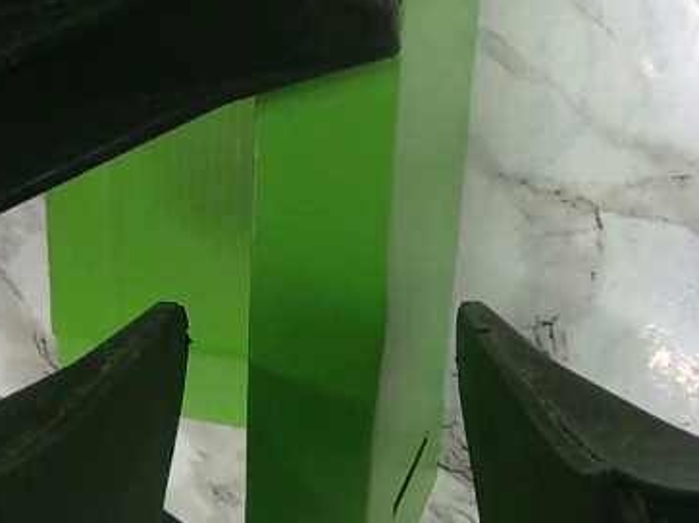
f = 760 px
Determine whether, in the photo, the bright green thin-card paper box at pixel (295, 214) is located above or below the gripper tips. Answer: above
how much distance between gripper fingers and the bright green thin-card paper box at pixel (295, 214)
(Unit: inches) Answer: 1.2
